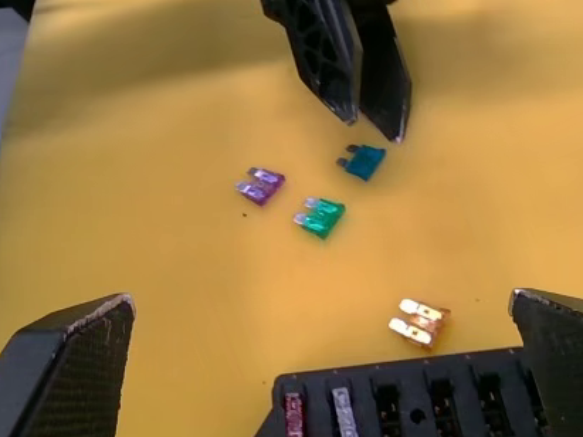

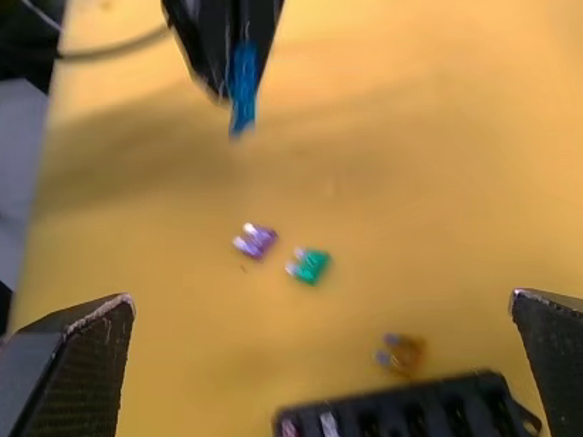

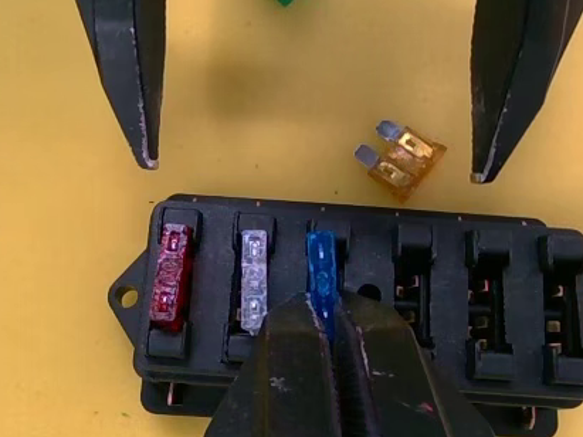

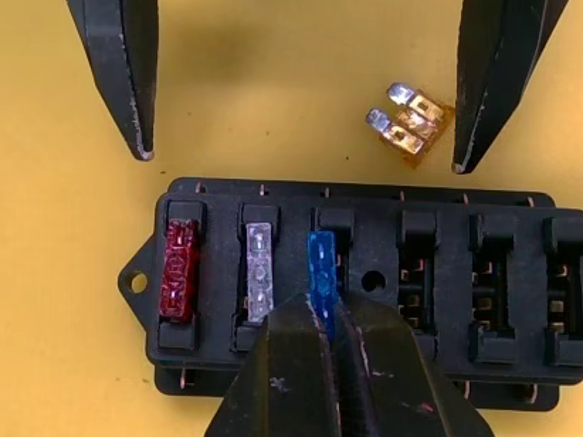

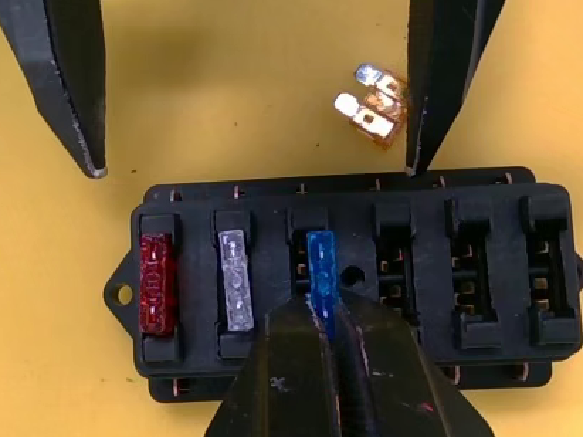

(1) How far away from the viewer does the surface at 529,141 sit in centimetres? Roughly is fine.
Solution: 14 cm
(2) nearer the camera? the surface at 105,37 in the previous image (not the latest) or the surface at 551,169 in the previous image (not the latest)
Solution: the surface at 105,37 in the previous image (not the latest)
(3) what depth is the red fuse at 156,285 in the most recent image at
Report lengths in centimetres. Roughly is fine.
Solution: 11 cm
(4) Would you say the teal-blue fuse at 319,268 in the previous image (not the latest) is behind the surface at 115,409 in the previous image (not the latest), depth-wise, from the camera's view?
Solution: no
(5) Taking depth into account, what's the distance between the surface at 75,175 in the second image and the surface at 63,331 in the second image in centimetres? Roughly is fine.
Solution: 30 cm
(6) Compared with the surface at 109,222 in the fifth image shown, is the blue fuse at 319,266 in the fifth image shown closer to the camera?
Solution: yes
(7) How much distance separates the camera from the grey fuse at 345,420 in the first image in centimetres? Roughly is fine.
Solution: 16 cm
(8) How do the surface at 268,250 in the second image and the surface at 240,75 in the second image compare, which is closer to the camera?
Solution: the surface at 240,75 in the second image
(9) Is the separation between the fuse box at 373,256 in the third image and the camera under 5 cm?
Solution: no
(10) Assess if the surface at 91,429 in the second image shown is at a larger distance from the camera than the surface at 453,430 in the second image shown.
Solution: no
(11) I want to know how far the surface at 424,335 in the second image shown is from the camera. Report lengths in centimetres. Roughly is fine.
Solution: 24 cm
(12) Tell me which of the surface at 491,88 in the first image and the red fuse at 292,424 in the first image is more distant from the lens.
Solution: the surface at 491,88 in the first image
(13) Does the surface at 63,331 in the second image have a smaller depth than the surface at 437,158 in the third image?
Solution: yes
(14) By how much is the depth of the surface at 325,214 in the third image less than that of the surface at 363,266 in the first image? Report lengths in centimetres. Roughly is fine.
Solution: 11 cm
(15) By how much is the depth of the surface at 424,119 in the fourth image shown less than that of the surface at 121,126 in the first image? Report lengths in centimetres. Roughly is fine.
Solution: 15 cm
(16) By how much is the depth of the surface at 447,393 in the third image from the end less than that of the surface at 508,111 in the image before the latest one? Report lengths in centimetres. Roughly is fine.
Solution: 5 cm
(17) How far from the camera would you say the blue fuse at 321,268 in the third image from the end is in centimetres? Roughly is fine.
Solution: 10 cm
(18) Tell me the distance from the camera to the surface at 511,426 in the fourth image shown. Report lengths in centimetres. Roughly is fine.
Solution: 13 cm
